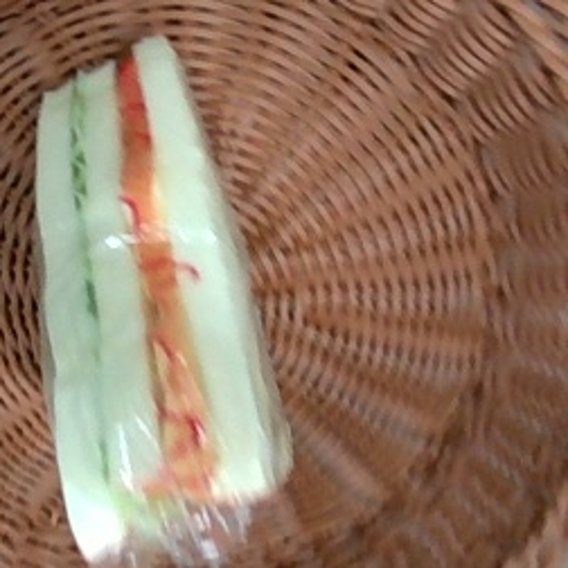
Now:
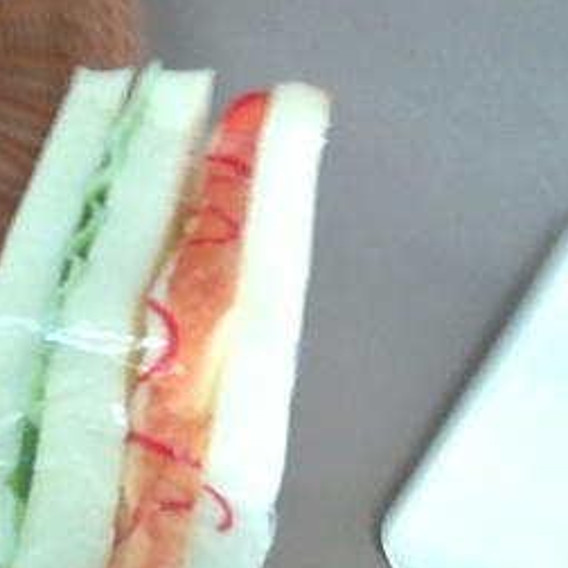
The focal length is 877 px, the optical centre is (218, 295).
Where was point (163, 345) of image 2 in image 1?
moved
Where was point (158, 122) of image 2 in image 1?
moved
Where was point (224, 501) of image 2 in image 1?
moved
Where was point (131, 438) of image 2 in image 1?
moved
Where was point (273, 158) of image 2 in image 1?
moved
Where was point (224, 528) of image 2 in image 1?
moved
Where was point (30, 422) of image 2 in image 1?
moved
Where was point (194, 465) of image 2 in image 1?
moved
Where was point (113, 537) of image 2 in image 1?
moved
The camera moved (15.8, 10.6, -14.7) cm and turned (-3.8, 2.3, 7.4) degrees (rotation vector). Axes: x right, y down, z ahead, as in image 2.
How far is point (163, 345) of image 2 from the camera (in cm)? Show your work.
Same point in image 1: it moved, so can't triangulate
Depth ≈ 13.4 cm
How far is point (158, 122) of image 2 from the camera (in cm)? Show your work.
Same point in image 1: it moved, so can't triangulate
Depth ≈ 16.2 cm
